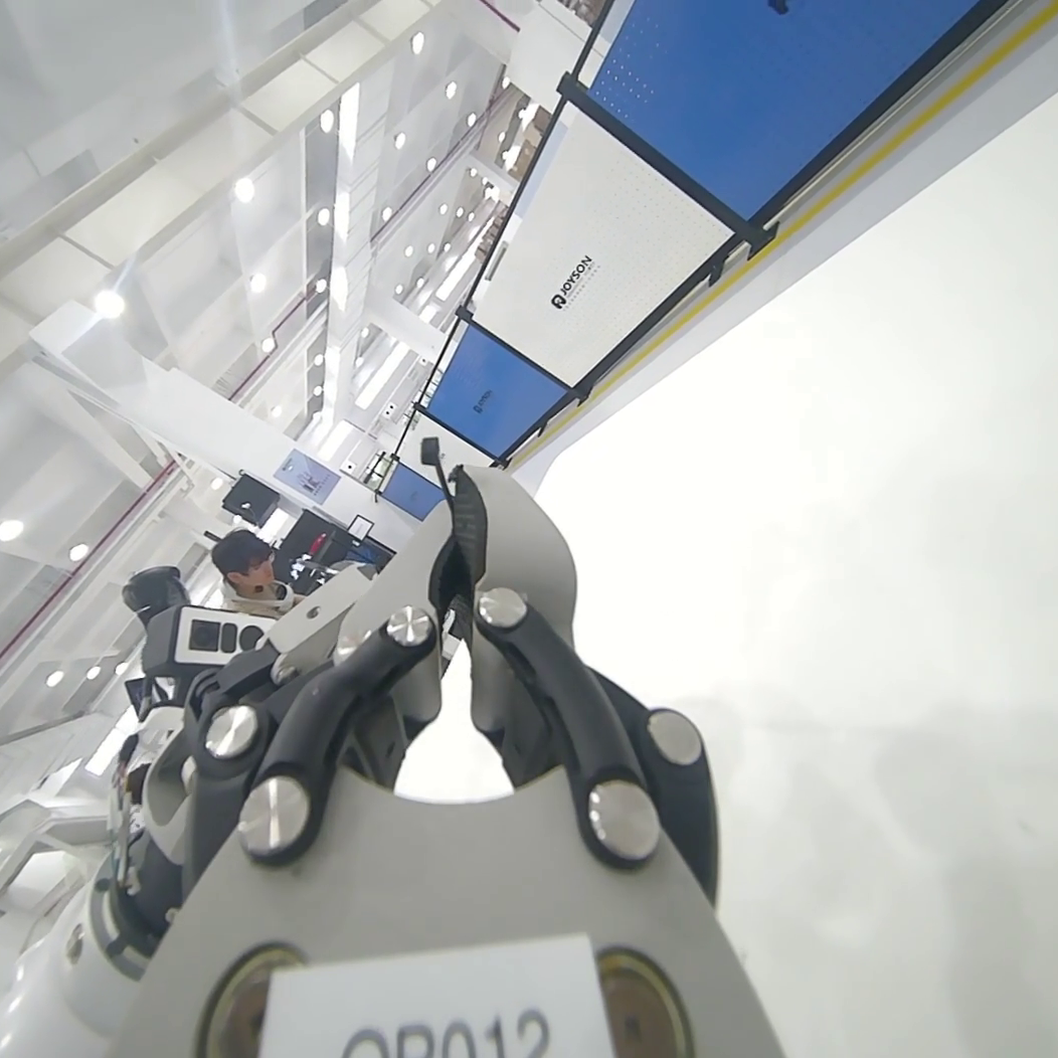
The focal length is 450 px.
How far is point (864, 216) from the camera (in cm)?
134.3
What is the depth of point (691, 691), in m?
0.248
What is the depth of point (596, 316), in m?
2.245
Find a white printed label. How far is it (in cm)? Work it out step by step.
Location: (526, 1001)
Opposite edges: (269, 998), (601, 998)
Size in the image = 601 − 269 = 332 px
Real size ≈ 3.3 cm
Depth = focal length × real size / size in the image = 450 × 3.3 / 332 = 4.5 cm
